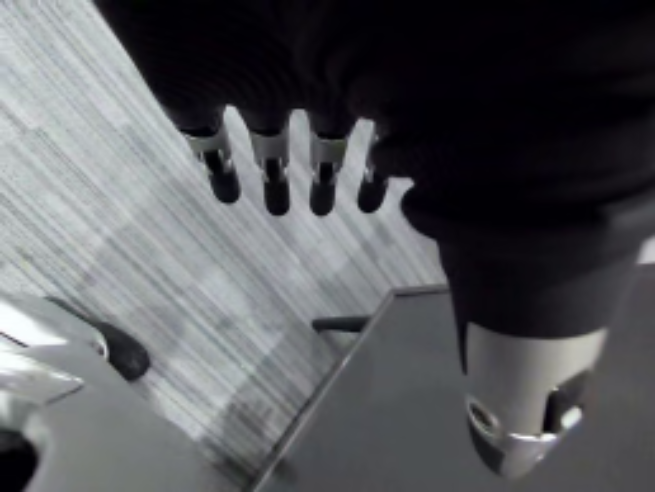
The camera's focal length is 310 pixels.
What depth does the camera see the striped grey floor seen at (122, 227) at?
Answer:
20.5 in
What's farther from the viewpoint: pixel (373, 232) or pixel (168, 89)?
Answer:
pixel (373, 232)
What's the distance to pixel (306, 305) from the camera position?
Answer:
27.2 in
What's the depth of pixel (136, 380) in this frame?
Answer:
20.4 in
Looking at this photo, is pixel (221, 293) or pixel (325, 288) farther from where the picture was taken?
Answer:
pixel (325, 288)
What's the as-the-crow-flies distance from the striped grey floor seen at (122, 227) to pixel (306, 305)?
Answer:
14.8 in
